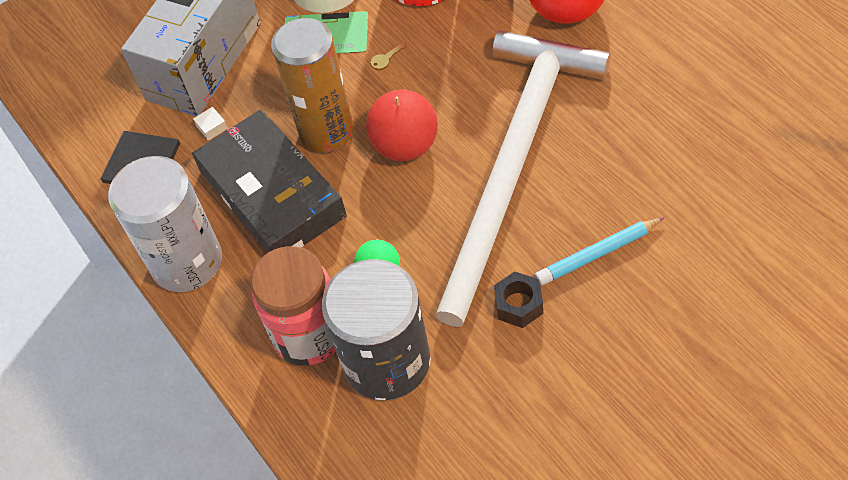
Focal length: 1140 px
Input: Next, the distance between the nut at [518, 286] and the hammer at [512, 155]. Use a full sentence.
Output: The estimated distance from the hammer at [512, 155] to the nut at [518, 286] is 12.8 cm.
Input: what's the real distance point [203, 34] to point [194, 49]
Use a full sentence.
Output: The vector from point [203, 34] to point [194, 49] has a length of 1.8 cm.
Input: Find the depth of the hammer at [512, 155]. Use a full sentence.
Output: The hammer at [512, 155] is at a depth of 102.9 cm.
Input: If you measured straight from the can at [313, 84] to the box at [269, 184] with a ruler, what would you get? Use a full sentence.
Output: From the can at [313, 84] to the box at [269, 184] it is 10.1 cm.
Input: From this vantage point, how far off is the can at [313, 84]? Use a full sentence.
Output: The camera's distance to the can at [313, 84] comes out to 99.4 cm.
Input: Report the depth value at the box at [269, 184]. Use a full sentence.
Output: The depth at the box at [269, 184] is 102.9 cm.
